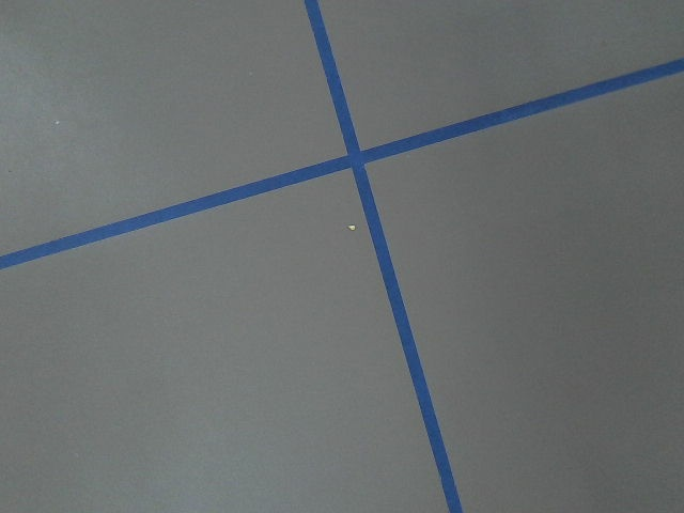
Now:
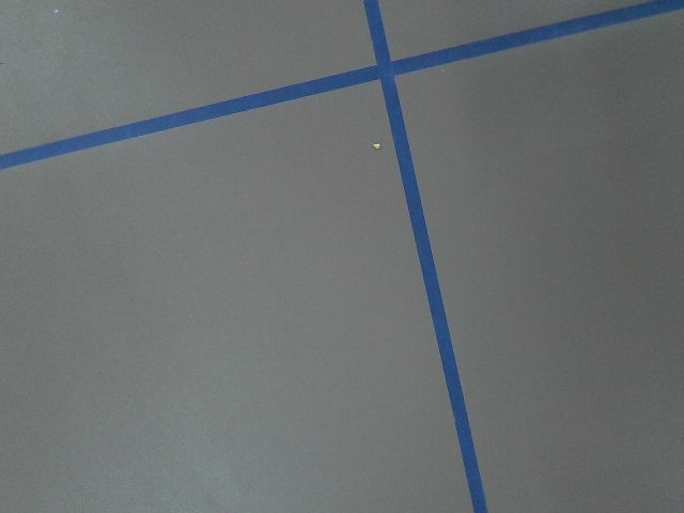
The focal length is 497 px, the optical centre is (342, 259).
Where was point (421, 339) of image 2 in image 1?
[404, 403]
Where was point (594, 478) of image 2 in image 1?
out of view
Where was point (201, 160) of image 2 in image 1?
[193, 249]
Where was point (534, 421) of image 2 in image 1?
[516, 476]
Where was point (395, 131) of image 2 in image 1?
[368, 213]
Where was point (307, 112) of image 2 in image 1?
[287, 201]
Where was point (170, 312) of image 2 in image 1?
[170, 389]
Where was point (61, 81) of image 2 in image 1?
[64, 184]
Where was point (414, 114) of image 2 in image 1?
[384, 197]
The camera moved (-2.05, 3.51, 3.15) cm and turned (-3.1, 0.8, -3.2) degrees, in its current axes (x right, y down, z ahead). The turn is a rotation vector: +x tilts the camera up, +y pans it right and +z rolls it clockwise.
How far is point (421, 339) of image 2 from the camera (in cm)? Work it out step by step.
In image 1: (404, 403)
Lens distortion: small
Corrected for the turn = (404, 403) rotated by (3.1, -0.8, 3.2) degrees = (389, 377)
Shift in y = 377 - 339 = 38 px
Pixels from centre = 377 - 259 = 118 px
Depth = (focal length * move down - pixels from centre * move ahead) / shift = (497 * 3.51 - 118 * 3.15) / 38 = (1744.47 - 371.7) / 38 = 1372.77 / 38 = 36.1 cm
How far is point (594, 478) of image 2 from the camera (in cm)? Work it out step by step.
In image 1: out of view, so can't triangulate
Estimated depth ~ 36.3 cm
